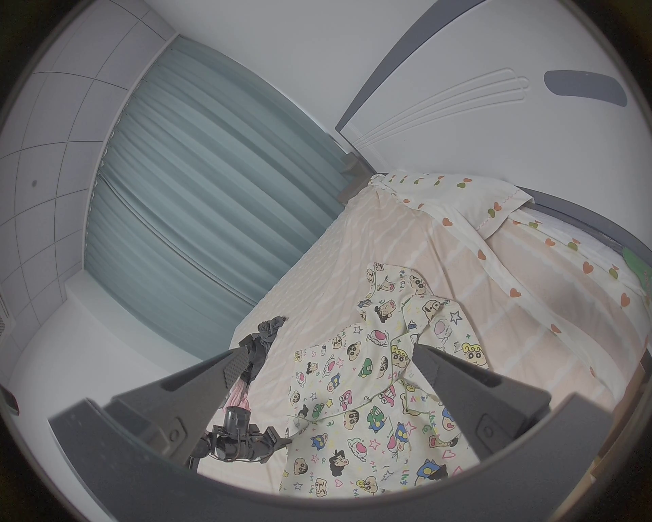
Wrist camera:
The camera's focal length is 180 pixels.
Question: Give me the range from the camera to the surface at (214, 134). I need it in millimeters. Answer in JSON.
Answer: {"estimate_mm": 1109}

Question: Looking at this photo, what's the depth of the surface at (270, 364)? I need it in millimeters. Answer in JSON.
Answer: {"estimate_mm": 735}

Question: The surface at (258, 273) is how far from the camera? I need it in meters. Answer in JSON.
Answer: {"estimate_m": 1.700}

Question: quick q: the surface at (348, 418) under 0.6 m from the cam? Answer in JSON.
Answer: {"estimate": true}

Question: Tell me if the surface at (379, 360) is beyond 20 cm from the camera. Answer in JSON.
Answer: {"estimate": true}

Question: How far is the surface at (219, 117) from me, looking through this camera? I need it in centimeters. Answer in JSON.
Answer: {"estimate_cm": 105.8}

